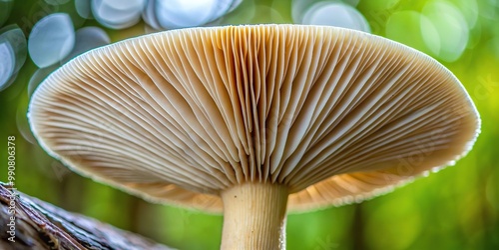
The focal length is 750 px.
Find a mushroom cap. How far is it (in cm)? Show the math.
Pixel: (255, 113)
Edges: (32, 113), (475, 113)
Size in pixels = 475 - 32 = 443 px
Actual size ≈ 7.8 cm
Depth = focal length * actual size / size in pixels = 750 * 7.8 / 443 = 13.2 cm
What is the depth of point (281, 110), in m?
0.129
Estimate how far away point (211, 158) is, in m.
0.138
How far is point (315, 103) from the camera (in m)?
0.127
